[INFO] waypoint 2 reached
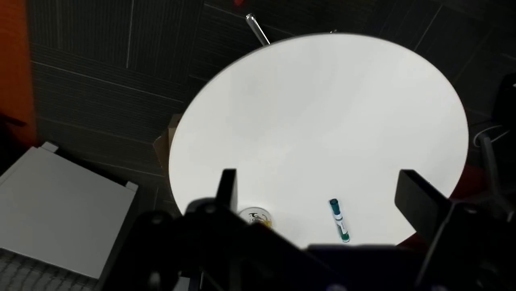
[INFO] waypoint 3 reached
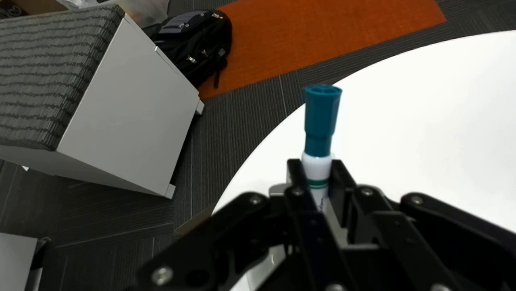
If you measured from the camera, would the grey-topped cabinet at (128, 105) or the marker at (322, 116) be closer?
the marker
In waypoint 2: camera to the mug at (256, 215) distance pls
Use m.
roughly 0.632 m
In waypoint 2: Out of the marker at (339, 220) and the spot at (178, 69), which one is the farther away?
the spot at (178, 69)
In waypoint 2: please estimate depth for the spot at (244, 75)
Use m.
roughly 0.485 m
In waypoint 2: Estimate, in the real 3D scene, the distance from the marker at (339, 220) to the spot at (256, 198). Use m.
roughly 0.201 m
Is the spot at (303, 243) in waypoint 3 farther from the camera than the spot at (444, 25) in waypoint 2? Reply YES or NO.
NO
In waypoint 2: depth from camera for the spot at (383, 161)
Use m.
roughly 0.593 m
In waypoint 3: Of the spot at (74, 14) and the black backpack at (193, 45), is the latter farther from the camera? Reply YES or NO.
YES
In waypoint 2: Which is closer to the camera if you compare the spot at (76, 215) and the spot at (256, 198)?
the spot at (256, 198)
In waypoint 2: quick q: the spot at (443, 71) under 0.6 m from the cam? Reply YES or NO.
NO
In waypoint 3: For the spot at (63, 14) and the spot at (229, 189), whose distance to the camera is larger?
the spot at (63, 14)
